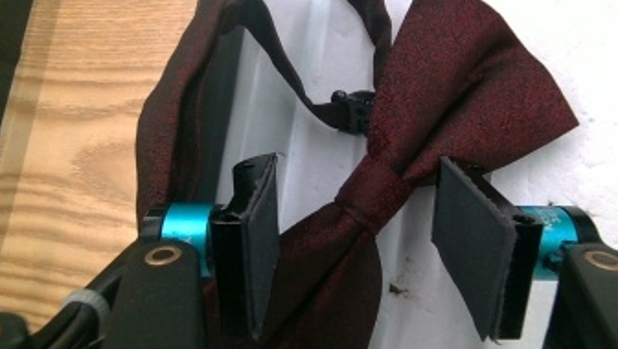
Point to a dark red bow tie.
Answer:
(453, 85)

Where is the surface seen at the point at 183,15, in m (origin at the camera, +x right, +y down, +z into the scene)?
(-0.047, -0.060, 0.150)

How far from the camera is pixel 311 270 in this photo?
0.348 feet

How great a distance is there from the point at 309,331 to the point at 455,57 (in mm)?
85

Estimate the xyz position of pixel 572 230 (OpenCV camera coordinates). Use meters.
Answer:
(0.050, 0.011, 0.074)

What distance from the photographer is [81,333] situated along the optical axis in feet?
0.192

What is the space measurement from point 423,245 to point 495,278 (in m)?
0.055

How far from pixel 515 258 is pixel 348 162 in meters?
0.073

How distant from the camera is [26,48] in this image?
6.54 inches

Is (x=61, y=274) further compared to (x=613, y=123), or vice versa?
(x=61, y=274)

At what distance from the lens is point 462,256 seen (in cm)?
8.4

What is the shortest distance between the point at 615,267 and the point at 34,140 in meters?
0.186

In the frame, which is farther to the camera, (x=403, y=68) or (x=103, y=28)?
(x=103, y=28)

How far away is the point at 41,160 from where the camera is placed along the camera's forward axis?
15.6 centimetres

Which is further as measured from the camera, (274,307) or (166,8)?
(166,8)

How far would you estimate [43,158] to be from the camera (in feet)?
0.511

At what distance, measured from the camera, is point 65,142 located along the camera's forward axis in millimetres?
155

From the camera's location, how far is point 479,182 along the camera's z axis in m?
0.080
